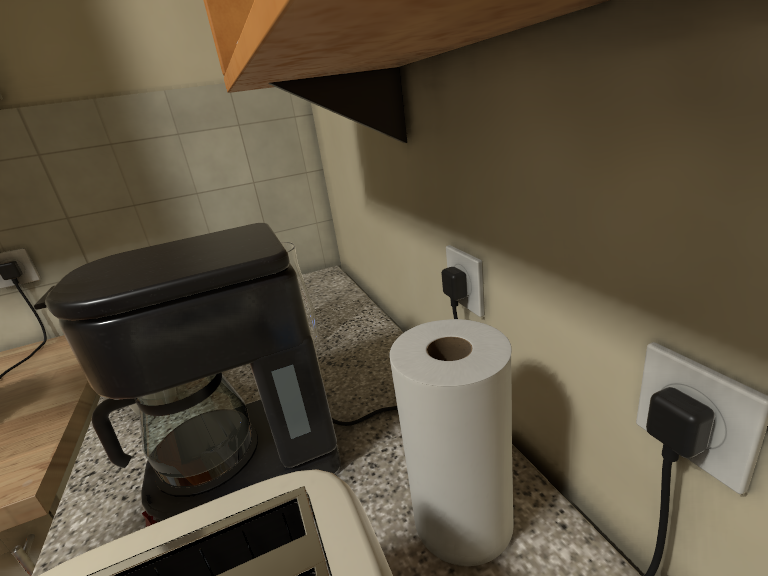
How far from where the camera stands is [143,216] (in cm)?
107.7

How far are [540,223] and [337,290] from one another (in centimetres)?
76.2

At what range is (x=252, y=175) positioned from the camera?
3.751 feet

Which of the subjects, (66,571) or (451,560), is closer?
(66,571)

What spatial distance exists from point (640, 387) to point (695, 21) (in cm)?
27.2

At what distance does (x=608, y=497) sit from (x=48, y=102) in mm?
1280

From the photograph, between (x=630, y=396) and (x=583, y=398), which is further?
(x=583, y=398)

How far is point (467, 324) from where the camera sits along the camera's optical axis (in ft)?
1.380

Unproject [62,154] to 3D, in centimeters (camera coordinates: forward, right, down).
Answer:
(97.3, -75.1, -31.2)

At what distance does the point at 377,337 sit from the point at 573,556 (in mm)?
522

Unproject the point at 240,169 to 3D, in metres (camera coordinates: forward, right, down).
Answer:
(1.127, -0.388, -0.320)

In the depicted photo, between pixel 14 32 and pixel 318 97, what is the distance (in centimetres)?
79.9

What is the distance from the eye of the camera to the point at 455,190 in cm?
55.8

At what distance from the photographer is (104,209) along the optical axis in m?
1.040

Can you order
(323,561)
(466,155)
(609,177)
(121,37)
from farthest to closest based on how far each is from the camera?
(121,37) → (466,155) → (609,177) → (323,561)

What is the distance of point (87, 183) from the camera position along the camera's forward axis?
1.009 m

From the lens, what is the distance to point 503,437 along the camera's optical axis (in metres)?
0.379

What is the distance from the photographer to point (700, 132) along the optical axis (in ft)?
0.864

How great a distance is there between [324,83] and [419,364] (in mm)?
424

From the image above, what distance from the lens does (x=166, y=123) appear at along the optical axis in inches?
40.52

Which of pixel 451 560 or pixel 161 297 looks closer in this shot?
pixel 161 297

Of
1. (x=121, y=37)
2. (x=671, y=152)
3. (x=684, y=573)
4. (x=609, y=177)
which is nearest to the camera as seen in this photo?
(x=671, y=152)

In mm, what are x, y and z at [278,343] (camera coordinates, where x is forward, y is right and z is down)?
(462, -117, 62)
